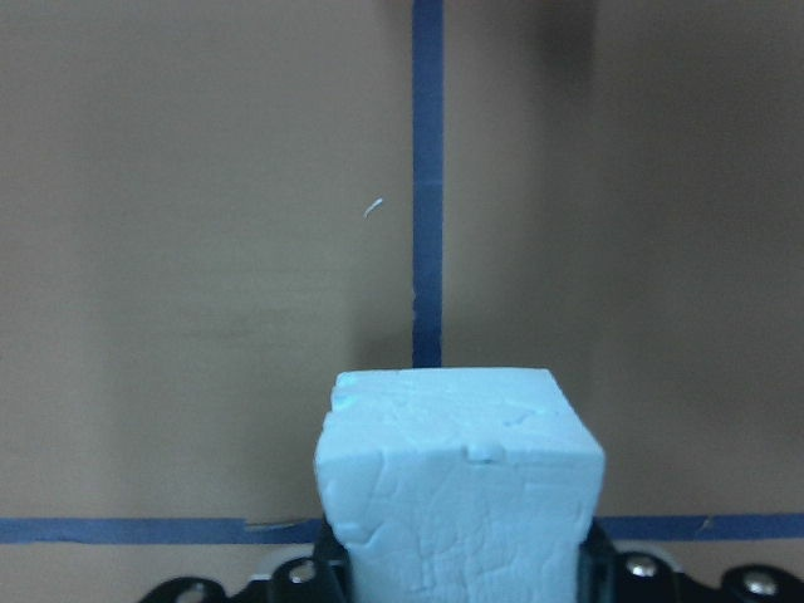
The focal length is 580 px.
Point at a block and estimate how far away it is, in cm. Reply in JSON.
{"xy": [459, 476], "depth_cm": 12.5}
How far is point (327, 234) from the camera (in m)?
0.211
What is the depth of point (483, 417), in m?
0.137
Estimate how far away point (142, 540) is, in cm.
23.0
